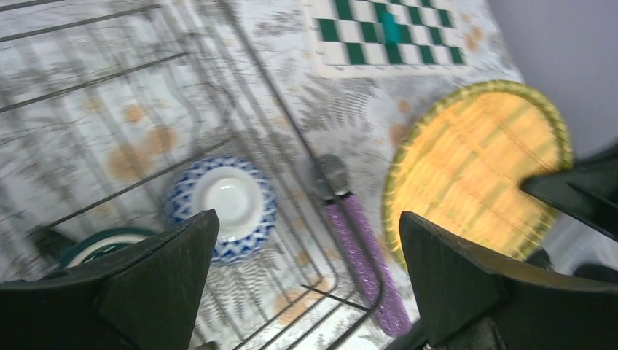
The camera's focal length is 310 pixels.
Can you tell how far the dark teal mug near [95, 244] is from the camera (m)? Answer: About 0.206 m.
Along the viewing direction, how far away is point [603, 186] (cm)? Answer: About 26.1 cm.
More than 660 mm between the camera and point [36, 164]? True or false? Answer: False.
